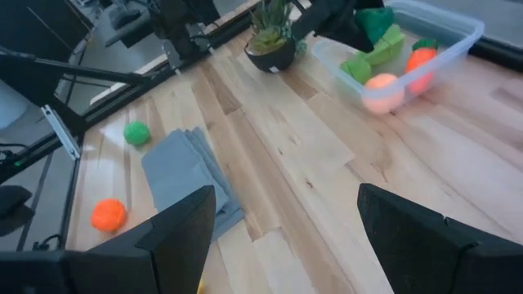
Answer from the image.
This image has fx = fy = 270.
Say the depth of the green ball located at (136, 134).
21.7 in
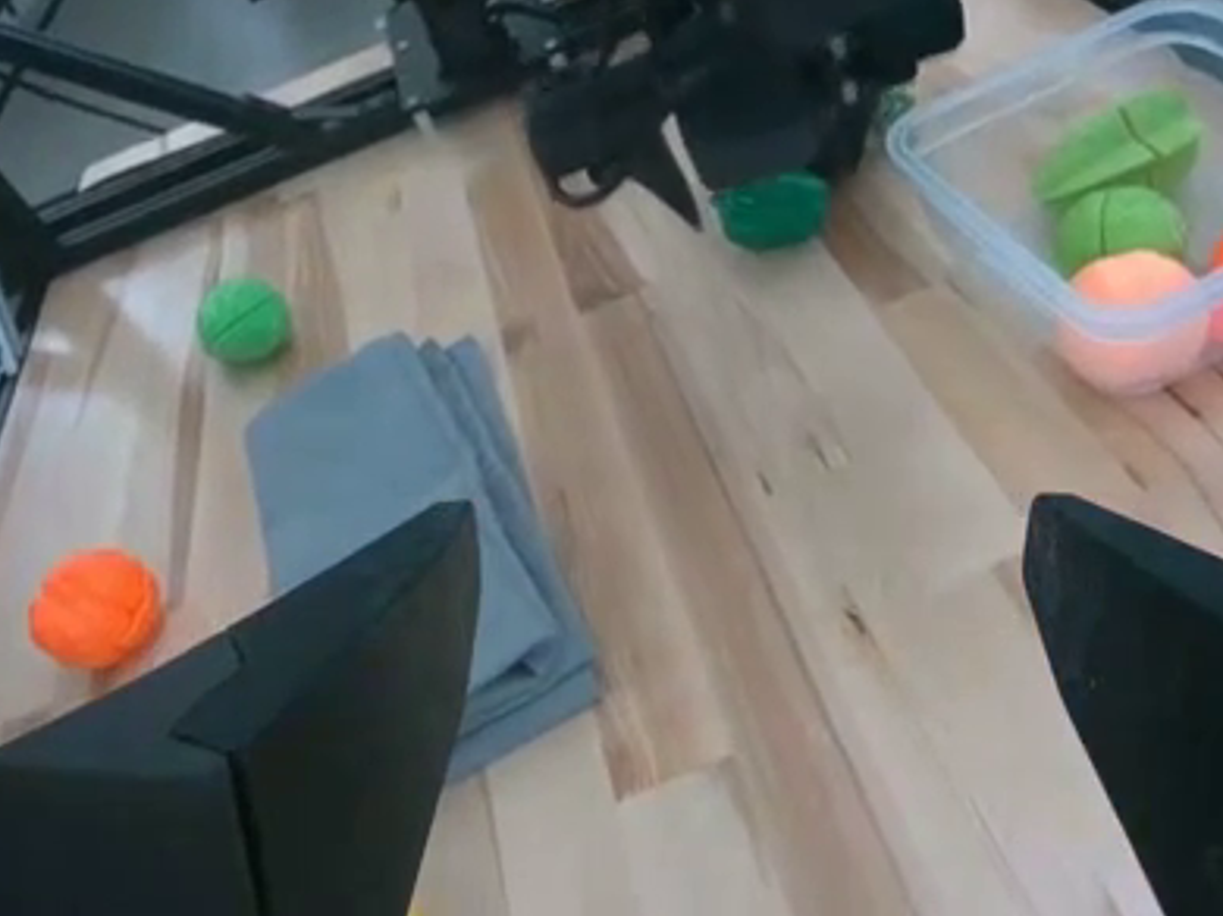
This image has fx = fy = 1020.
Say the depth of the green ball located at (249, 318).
22.8 in
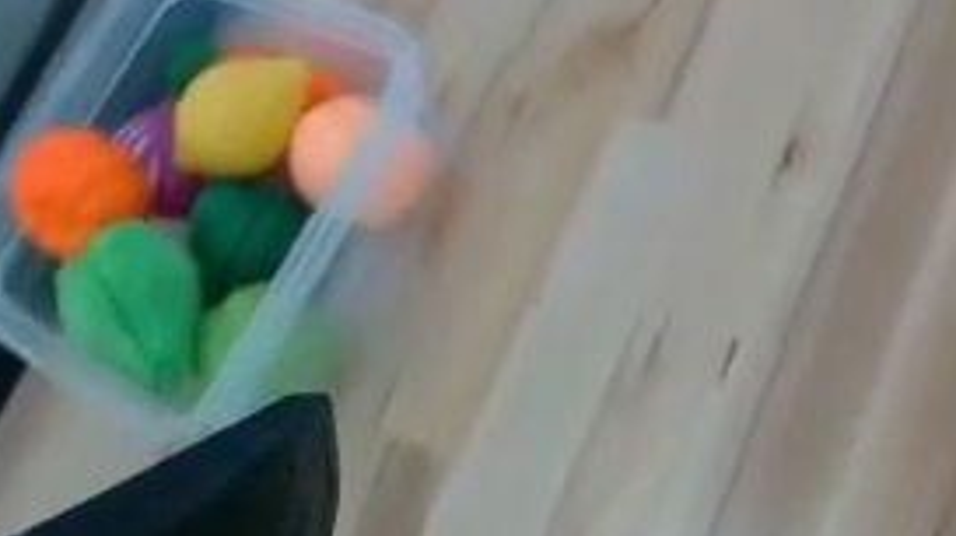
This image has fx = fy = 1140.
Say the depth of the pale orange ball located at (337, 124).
16.8 in
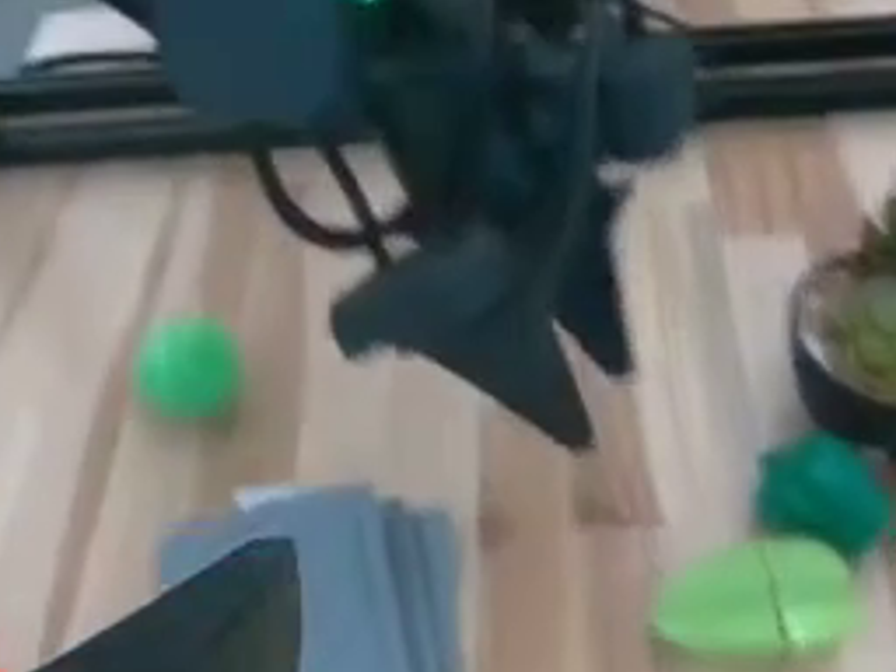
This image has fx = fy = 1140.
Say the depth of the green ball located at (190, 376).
21.3 in
